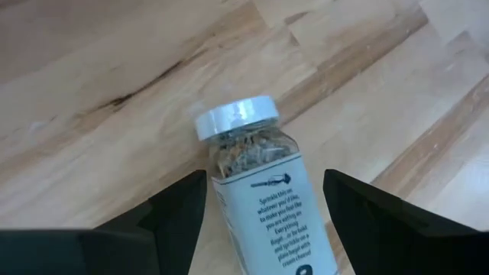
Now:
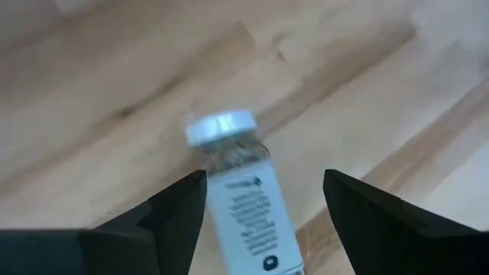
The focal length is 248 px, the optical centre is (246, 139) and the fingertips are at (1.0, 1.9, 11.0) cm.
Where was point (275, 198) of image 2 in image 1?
[307, 198]
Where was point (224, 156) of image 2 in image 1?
[244, 149]
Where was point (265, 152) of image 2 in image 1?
[293, 144]
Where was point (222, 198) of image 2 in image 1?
[247, 199]
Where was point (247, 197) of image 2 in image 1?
[275, 197]
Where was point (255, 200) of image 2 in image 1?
[285, 201]
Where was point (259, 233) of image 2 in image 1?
[290, 239]
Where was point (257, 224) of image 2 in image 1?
[288, 228]
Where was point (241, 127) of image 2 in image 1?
[263, 118]
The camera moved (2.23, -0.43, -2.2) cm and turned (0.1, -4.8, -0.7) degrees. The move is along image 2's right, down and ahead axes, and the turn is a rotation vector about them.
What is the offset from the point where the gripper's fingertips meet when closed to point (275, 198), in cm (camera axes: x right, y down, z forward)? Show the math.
In image 1: (307, 198)
Lens distortion: small
Without the rotation = (307, 198) rotated by (-0.1, 4.8, 0.7) degrees = (329, 201)
Parallax in x = 329 − 275 = 54 px
Pixels from centre = 329 − 246 = 83 px
Depth = (focal length × move right − pixels from centre × move ahead) ÷ parallax = (248 × 2.23 − 83 × (-2.2)) ÷ 54 = (553.04 − (-182.6)) ÷ 54 = 735.64 ÷ 54 = 13.6 cm
Right of the camera = (x − centre x) × depth ÷ focal length = (275 − 246) × 13.6 ÷ 248 = 1.6 cm
Down from the camera = (y − centre y) × depth ÷ focal length = (198 − 139) × 13.6 ÷ 248 = 3.2 cm
From the fingertips = (right, down, depth) − fingertips = (1.6, 3.2, 13.6) − (1.0, 1.9, 11.0) = (0.6, 1.3, 2.6) cm
Between the fingers? no
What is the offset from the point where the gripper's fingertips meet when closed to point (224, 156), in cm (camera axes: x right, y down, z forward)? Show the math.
In image 1: (244, 149)
Lens distortion: small
Without the rotation = (244, 149) rotated by (-0.1, 4.8, 0.7) degrees = (265, 150)
Parallax in x = 265 − 224 = 41 px
Pixels from centre = 265 − 246 = 19 px
Depth = (focal length × move right − pixels from centre × move ahead) ÷ parallax = (248 × 2.23 − 19 × (-2.2)) ÷ 41 = (553.04 − (-41.8)) ÷ 41 = 594.84 ÷ 41 = 14.5 cm
Right of the camera = (x − centre x) × depth ÷ focal length = (224 − 246) × 14.5 ÷ 248 = -1.3 cm
Down from the camera = (y − centre y) × depth ÷ focal length = (156 − 139) × 14.5 ÷ 248 = 1.0 cm
From the fingertips = (right, down, depth) − fingertips = (-1.3, 1.0, 14.5) − (1.0, 1.9, 11.0) = (-2.3, -0.9, 3.5) cm
Between the fingers? no
